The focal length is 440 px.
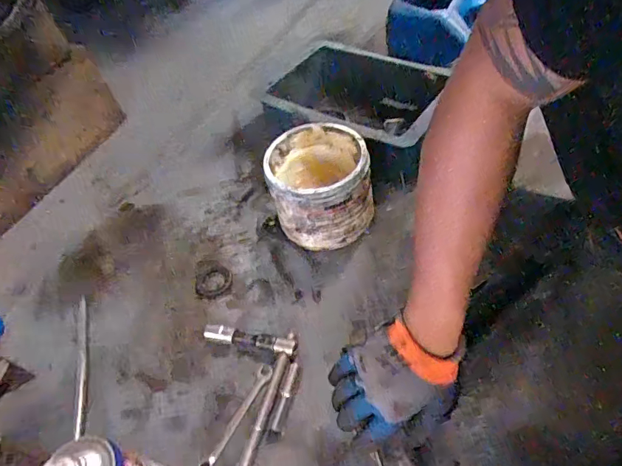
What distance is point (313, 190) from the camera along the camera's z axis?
23.21 inches

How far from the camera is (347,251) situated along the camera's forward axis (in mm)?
675

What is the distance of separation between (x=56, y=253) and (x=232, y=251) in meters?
0.48

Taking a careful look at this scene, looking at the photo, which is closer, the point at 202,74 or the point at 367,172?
the point at 367,172

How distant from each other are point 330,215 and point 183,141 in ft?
1.56

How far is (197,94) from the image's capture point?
81.7 centimetres

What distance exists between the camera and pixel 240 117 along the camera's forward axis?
916mm

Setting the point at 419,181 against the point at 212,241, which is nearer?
the point at 419,181

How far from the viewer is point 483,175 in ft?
2.10

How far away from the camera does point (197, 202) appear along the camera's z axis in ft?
2.69

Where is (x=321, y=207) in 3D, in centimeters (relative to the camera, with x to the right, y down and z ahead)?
(1.5, -3.5, 60.9)

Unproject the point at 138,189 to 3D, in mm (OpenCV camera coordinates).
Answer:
(-354, -90, 933)

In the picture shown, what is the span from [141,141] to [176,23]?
39.6 centimetres

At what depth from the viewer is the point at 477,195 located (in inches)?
25.62

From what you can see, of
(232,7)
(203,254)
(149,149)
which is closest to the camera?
(232,7)

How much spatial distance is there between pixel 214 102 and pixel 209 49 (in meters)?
0.18

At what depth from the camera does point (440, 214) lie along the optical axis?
26.05 inches

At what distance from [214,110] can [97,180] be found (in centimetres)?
28.3

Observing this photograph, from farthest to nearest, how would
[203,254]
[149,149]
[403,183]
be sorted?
[149,149] → [203,254] → [403,183]

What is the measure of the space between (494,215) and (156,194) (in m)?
0.67

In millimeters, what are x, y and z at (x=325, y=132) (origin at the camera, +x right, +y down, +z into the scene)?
(23, -160, 697)

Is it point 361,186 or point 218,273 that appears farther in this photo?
point 218,273

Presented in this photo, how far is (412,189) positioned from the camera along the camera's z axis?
2.117ft
